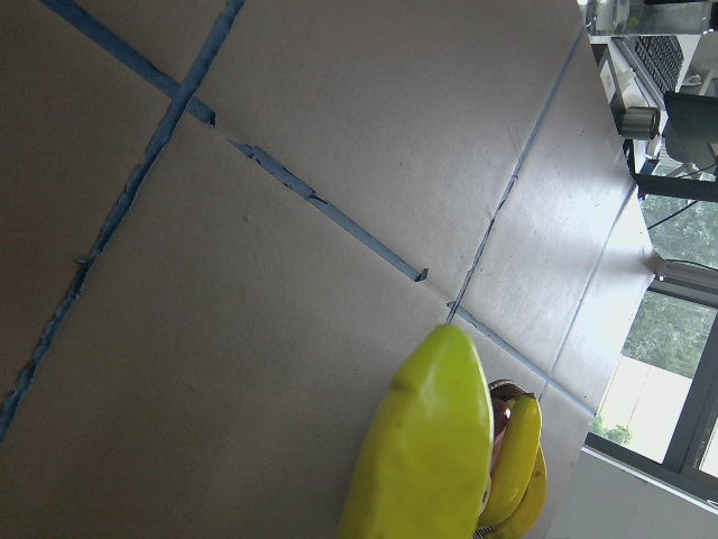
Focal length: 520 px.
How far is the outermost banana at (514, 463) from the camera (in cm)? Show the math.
Real size: about 4.2 cm
Edge pixels: (499, 459), (532, 468)
Size in pixels = sqrt((532 - 499)^2 + (468 - 459)^2) = 34 px
Distance from the camera = focal length * real size / size in pixels = 520 * 4.2 / 34 = 64.2 cm
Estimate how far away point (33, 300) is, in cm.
27.6
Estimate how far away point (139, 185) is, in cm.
30.2
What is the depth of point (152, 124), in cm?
29.8
